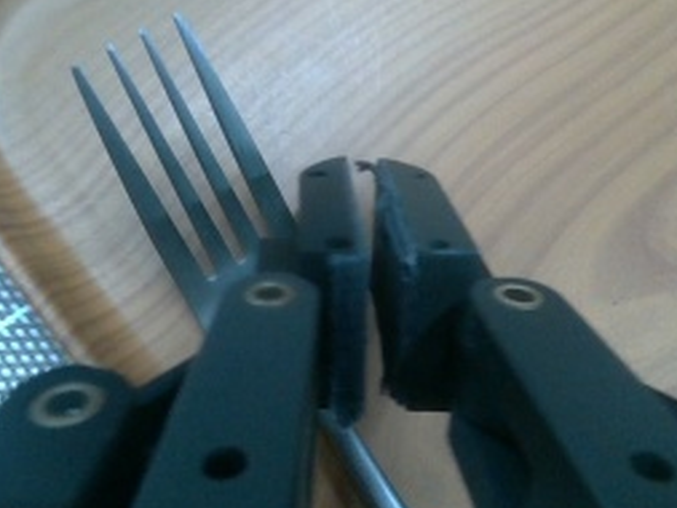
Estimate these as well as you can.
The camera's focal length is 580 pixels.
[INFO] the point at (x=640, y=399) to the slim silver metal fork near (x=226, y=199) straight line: 7.3 cm.
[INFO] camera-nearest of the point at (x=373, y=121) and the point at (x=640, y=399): The point at (x=640, y=399).
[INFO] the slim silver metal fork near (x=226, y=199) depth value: 10.5 cm.
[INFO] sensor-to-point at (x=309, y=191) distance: 9.4 cm.
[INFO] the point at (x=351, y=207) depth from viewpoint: 9.0 cm.
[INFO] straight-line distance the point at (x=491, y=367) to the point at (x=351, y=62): 7.0 cm.
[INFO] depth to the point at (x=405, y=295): 8.1 cm.
